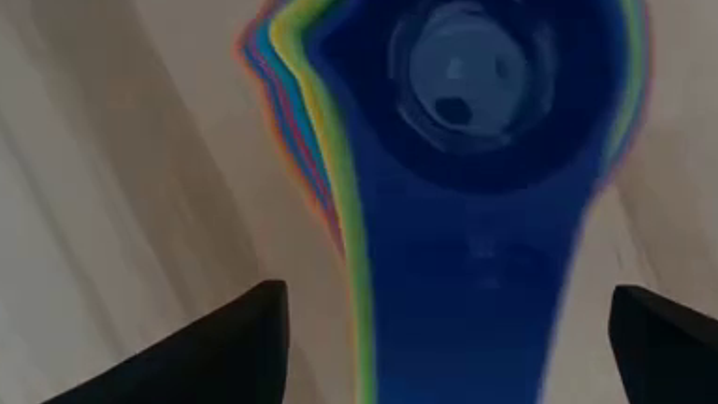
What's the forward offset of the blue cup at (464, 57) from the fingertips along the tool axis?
2.5 centimetres or so.
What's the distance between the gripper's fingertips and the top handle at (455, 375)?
roughly 1.5 centimetres
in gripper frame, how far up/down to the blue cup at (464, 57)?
The gripper should go 4.3 centimetres up.
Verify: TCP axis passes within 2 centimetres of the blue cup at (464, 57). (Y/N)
N
